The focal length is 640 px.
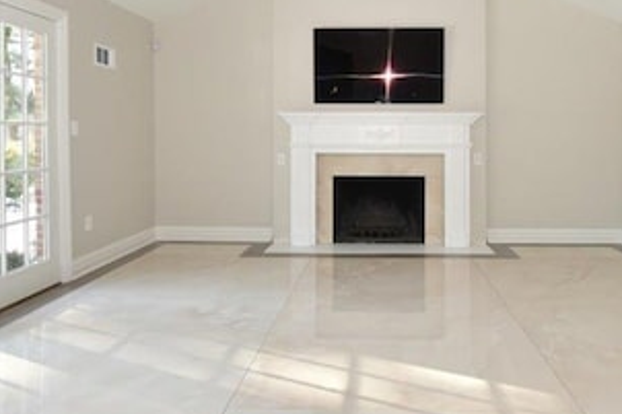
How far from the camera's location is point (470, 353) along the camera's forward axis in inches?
138

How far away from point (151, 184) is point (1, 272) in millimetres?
2572

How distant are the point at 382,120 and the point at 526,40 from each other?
5.93ft

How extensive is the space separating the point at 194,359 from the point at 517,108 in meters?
4.51

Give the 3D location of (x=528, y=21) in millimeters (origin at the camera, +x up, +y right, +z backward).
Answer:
(1976, 2323, -6475)

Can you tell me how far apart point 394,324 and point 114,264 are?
2.98 meters

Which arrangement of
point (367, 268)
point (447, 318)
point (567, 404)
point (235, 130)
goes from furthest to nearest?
point (235, 130), point (367, 268), point (447, 318), point (567, 404)

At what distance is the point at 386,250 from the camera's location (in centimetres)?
637

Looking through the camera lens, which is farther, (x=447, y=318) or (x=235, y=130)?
(x=235, y=130)

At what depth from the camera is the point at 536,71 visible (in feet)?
21.4

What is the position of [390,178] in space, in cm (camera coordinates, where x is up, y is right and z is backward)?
(31, 84, -664)

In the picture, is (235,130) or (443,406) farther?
(235,130)

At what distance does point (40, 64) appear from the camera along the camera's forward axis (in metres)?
4.92

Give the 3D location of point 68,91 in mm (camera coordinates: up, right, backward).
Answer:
(934, -1892, -5221)

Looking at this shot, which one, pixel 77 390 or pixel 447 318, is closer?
pixel 77 390

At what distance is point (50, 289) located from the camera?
517 centimetres

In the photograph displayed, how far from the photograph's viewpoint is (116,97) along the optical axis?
613cm

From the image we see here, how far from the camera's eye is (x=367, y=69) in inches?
253

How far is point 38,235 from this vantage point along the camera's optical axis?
5.11m

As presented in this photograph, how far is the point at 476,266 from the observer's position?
565cm

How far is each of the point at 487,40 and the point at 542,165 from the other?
1.46 meters

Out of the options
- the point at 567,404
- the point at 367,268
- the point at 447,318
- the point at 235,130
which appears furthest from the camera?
the point at 235,130

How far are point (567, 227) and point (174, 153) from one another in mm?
4296
